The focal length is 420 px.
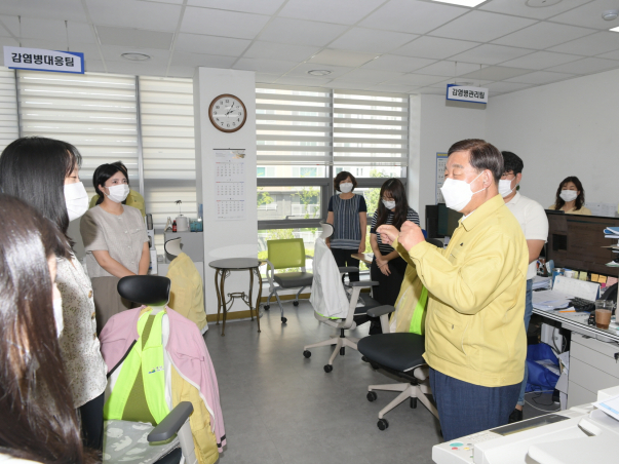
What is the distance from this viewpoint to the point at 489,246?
1409mm

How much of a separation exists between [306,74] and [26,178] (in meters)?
4.15

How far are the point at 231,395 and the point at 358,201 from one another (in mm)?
2635

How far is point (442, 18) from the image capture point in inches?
130

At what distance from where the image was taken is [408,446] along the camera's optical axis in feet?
8.40

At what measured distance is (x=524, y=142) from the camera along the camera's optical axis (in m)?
5.82

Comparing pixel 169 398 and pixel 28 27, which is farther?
pixel 28 27

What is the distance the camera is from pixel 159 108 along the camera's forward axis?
5531 mm

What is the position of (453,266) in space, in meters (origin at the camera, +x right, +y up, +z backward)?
(0.50, -0.12, -1.44)

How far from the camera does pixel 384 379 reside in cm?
348

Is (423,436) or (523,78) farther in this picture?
(523,78)

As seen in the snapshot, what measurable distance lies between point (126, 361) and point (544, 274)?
120 inches

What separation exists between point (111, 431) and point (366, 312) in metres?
1.99

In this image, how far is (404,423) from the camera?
2.82 meters

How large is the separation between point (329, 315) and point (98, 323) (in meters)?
1.70

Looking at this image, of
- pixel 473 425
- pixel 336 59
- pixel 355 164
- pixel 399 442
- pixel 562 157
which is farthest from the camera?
pixel 355 164

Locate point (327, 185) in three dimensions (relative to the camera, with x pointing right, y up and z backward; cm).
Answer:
(28, 69, -623)

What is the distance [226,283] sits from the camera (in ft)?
16.9

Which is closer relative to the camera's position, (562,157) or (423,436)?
(423,436)

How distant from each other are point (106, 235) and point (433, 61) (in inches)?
144

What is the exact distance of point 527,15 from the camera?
3216 millimetres

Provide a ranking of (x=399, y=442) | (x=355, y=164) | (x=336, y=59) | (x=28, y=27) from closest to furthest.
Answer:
(x=399, y=442) < (x=28, y=27) < (x=336, y=59) < (x=355, y=164)

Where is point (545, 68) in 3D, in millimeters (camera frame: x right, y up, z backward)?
(2682, 1860, -4685)
